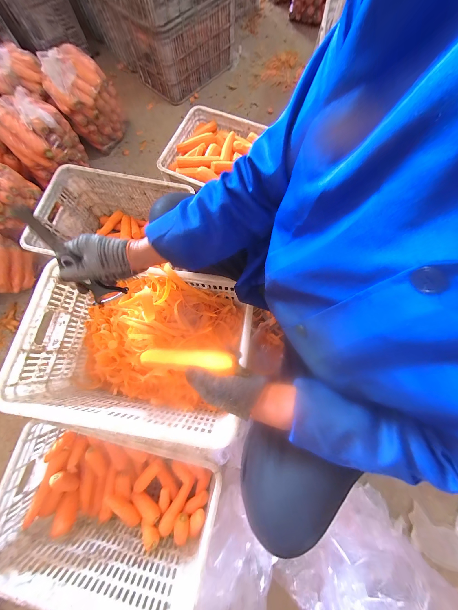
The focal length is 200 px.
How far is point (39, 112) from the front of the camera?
811 millimetres

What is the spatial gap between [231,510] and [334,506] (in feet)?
1.180

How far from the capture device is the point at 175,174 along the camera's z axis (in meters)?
0.704

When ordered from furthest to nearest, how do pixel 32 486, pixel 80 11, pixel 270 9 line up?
pixel 270 9, pixel 80 11, pixel 32 486

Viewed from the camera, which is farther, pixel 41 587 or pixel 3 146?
pixel 3 146

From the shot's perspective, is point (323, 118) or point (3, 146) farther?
point (3, 146)

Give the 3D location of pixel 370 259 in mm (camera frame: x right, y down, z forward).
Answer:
(127, -41, 178)

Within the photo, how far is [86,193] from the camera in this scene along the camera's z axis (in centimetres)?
84.9

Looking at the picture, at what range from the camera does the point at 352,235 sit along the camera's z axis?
7.15 inches

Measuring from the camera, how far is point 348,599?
445 mm

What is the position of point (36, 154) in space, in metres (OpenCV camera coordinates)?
(-0.819, -0.642, 0.847)

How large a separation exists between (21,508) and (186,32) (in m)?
1.964

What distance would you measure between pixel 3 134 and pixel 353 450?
1511 mm

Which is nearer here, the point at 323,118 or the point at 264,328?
the point at 323,118

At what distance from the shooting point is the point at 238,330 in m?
0.649

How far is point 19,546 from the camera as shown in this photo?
527mm

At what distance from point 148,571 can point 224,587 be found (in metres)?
0.210

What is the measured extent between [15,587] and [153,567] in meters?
0.302

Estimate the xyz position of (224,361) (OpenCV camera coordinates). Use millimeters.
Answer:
(-7, 94, 331)

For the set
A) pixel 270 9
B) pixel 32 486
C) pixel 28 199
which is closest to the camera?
pixel 32 486

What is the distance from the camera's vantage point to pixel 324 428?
0.273m

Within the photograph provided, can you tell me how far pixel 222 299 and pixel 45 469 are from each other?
70.4cm

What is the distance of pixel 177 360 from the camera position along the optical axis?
0.336m
